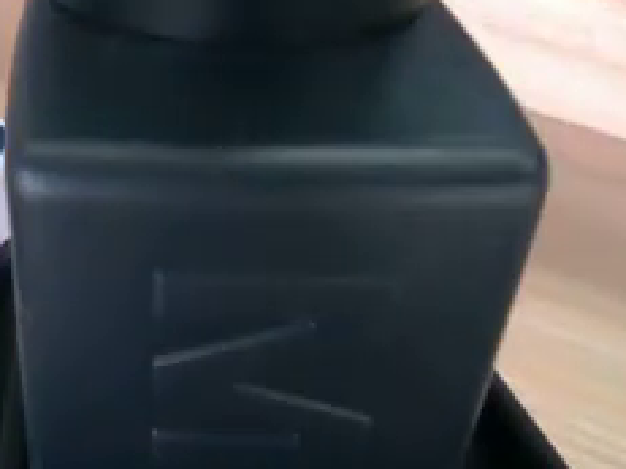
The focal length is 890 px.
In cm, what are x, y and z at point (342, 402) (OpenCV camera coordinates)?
(0.2, 1.3, 6.9)

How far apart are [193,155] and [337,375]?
2.1cm

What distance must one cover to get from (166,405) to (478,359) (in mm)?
23

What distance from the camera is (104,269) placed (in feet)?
0.20

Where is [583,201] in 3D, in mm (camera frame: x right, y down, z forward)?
(133, -15, 483)

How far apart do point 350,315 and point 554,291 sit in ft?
1.26

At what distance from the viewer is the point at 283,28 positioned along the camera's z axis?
68 millimetres

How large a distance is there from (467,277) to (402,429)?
0.047 ft

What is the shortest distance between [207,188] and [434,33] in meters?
0.03

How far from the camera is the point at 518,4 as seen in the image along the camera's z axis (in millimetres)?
496

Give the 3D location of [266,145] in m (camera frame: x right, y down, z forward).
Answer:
(-0.003, -0.006, 0.059)

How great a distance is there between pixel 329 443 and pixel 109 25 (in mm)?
37

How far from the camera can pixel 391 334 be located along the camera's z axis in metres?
0.07

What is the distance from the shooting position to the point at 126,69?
64 mm

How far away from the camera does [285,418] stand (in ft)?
0.23

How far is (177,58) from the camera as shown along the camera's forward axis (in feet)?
0.21

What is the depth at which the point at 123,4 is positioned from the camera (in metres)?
0.07

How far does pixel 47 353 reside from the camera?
0.205 ft
